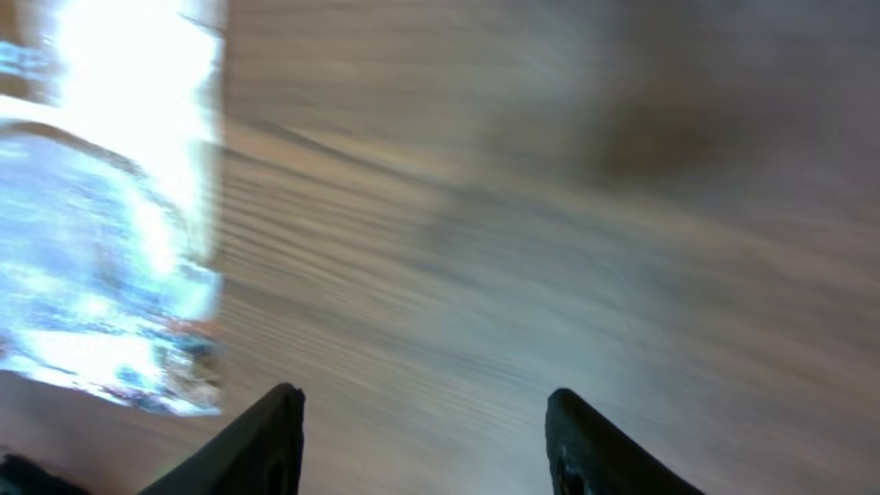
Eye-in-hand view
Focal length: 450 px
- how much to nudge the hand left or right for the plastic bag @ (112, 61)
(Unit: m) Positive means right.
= -0.112
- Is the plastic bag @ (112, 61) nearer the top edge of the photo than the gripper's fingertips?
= yes
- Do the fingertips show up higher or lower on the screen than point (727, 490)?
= higher
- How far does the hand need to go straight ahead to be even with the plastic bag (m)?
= 0.092
